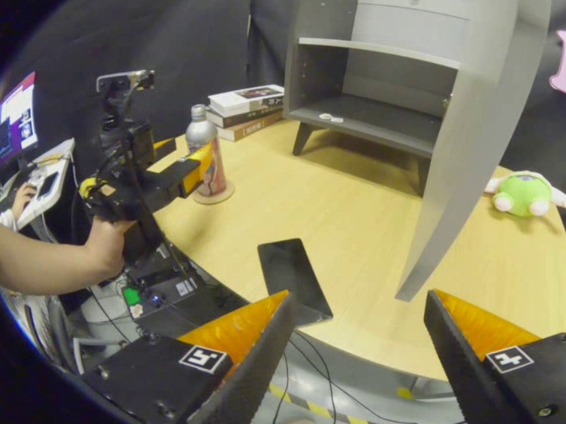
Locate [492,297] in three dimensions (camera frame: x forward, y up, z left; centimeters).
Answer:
(27.4, -16.1, -30.5)

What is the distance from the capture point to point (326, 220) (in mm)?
443

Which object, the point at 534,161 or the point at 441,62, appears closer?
the point at 441,62

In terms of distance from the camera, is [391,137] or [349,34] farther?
[349,34]

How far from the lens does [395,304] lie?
303mm

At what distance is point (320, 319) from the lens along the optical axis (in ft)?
0.970

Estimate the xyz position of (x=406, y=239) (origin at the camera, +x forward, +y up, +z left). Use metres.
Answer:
(0.394, -0.056, -0.207)

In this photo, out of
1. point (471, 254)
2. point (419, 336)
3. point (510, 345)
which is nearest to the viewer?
point (510, 345)

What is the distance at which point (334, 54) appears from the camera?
559mm

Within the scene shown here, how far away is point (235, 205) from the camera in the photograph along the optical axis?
0.491 meters

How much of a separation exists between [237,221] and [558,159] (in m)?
1.054

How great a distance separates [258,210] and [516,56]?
17.75 inches

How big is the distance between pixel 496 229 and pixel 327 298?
38.2 cm

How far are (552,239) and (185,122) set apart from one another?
1307mm

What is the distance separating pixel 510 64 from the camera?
53 mm

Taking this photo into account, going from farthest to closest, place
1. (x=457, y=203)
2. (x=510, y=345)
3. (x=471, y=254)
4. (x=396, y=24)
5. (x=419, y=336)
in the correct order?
(x=396, y=24), (x=471, y=254), (x=419, y=336), (x=457, y=203), (x=510, y=345)

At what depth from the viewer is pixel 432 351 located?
0.780 feet

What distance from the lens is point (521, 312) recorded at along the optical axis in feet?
0.779

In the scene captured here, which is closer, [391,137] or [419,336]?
[419,336]

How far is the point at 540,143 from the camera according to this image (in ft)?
1.685

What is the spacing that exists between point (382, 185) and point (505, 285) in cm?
34.4

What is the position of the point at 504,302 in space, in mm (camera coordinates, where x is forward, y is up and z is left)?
(261, -172, -323)

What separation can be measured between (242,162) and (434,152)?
0.431 metres
